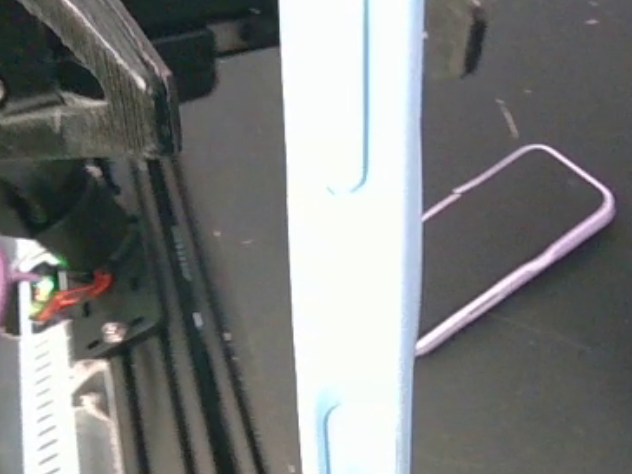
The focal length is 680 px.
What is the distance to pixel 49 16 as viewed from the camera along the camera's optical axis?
0.439ft

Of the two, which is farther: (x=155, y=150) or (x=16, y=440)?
(x=16, y=440)

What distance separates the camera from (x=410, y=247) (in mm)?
65

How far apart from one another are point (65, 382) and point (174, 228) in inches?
5.52

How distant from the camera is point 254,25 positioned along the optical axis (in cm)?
21.7

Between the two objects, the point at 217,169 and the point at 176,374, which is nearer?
the point at 176,374

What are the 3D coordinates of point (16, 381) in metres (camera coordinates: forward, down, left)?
(0.489, 0.104, 0.217)

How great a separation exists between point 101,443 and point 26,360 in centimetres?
11.4

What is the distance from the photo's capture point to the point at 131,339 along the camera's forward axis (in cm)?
46.2

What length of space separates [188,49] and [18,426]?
1.180ft

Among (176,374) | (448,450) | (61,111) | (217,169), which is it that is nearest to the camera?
(61,111)

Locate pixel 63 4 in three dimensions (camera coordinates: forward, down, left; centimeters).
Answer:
(12.9, -4.2, 4.6)

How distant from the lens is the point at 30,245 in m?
0.577

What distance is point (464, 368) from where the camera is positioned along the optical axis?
363 mm

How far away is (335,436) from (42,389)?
0.456m

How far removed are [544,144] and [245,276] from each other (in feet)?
0.706

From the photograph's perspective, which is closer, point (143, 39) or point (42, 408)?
point (143, 39)

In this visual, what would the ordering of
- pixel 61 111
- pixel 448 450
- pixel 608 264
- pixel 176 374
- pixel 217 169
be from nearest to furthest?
pixel 61 111 → pixel 448 450 → pixel 608 264 → pixel 176 374 → pixel 217 169

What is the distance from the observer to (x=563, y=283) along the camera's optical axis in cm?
37.3

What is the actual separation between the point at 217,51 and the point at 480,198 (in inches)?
9.60

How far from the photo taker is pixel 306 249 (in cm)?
6.5

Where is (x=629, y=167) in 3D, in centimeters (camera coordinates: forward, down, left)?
(40.4, -4.1, -18.7)

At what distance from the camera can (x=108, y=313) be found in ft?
1.584
